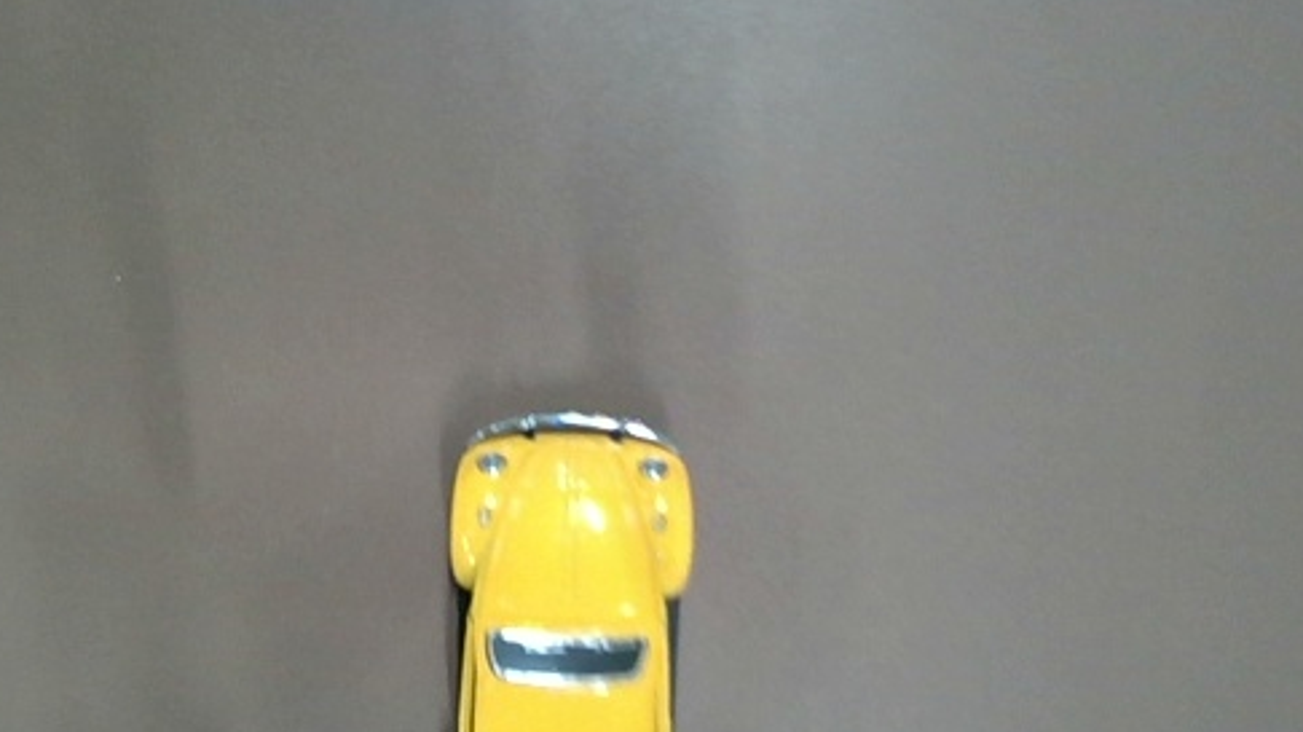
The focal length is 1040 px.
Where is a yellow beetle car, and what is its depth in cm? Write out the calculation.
Pixel: (575, 524)
Opposite edges: (462, 681), (671, 681)
Span in pixels = 671 − 462 = 209 px
Physical span ≈ 3.9 cm
Depth = focal length × physical span ÷ span in pixels = 1040 × 3.9 ÷ 209 = 19.4 cm
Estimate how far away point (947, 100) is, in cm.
20.1
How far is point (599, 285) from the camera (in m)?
0.209
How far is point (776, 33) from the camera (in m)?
0.200
